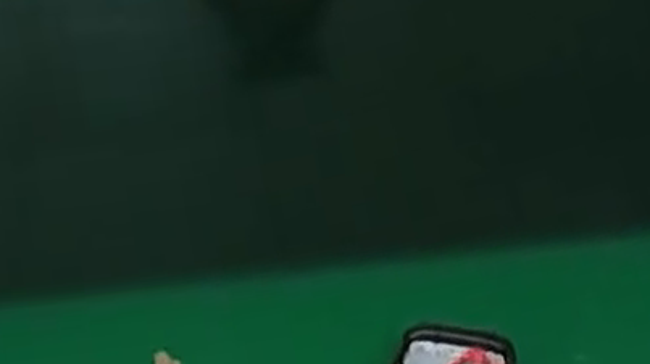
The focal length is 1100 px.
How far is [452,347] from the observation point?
14.26 inches

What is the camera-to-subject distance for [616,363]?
51.2 cm

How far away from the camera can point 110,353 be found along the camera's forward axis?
0.367m

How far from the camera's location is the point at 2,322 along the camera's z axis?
0.377 meters

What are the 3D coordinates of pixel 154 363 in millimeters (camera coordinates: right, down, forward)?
(-57, 60, 364)

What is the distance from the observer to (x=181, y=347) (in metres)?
0.368

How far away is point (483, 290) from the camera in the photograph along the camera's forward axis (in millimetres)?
527

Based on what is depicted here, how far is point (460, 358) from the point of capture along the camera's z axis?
35.4 cm

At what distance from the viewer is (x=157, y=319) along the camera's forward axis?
37.5 centimetres

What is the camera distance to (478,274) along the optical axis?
52.4 cm
